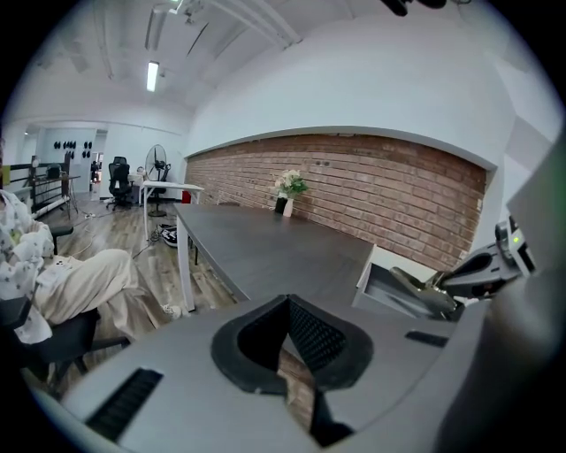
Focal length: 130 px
Find the real distance, not the image one, between the spot at 227,260 and the spot at 225,172. (Unit: cm) Round it. Leave out the unit. 190
Taking the spot at 227,260 as the closer one, how much farther is the spot at 405,240, in cm? Round it. Leave out the unit. 36
Work out whether the spot at 282,156 or the spot at 384,129 is the more distant one. spot at 282,156
Can you tell how far the spot at 243,212 is from the camera, in cm? Round it. Leave out the unit. 73
Estimate how far from the lens the spot at 370,308 is. (Unit: cm) Round it. Leave out the unit. 15
Work out how far the spot at 282,156 is from the spot at 384,129. (Unit: cm) Round it. Leave out the unit. 84
